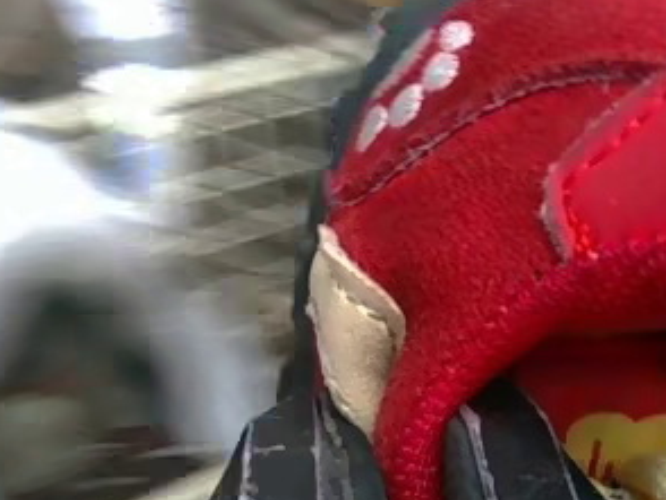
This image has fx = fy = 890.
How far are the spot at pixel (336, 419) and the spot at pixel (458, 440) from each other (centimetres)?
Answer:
Approximately 1.4 cm.
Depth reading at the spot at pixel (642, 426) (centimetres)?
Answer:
Roughly 8.3 cm from the viewpoint.
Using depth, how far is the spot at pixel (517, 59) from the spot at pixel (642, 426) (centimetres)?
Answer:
Somewhere around 3.9 cm.
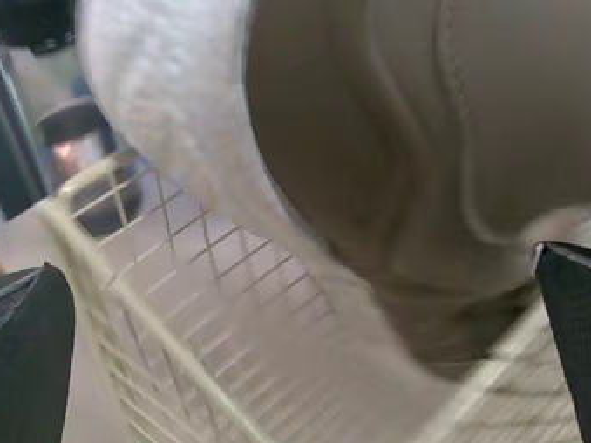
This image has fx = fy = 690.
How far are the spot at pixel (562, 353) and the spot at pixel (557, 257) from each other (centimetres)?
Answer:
Approximately 1.4 cm.
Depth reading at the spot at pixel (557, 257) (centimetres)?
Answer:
Roughly 10.0 cm from the viewpoint.
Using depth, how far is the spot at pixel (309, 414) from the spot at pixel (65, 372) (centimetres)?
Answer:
Somewhere around 29.0 cm.
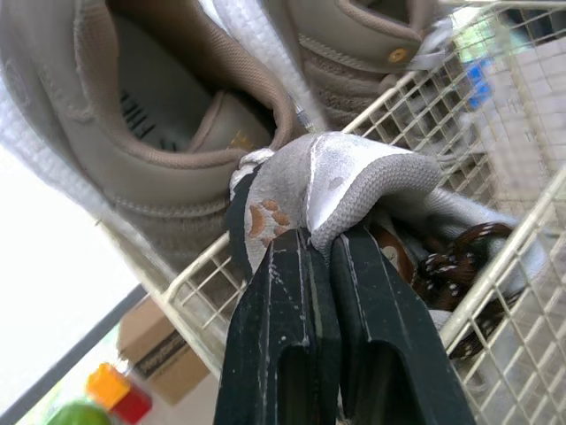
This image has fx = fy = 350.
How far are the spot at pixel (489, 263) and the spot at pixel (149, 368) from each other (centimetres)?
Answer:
Approximately 35.1 cm.
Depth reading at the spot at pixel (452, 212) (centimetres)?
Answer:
Roughly 10.3 cm from the viewpoint.
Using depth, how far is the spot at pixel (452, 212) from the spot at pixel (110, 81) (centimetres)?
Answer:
Somewhere around 11.6 cm.
